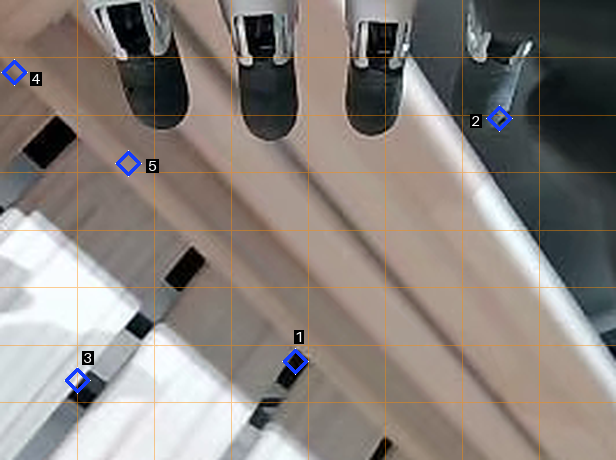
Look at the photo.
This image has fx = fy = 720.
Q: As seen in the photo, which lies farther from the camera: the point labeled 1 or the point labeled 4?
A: point labeled 1
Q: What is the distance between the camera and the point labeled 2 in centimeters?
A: 17.5
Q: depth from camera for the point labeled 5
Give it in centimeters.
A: 30.3
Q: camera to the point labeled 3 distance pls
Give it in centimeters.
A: 29.4
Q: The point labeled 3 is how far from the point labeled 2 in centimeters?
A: 20.4
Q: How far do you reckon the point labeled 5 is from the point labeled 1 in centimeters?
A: 12.6
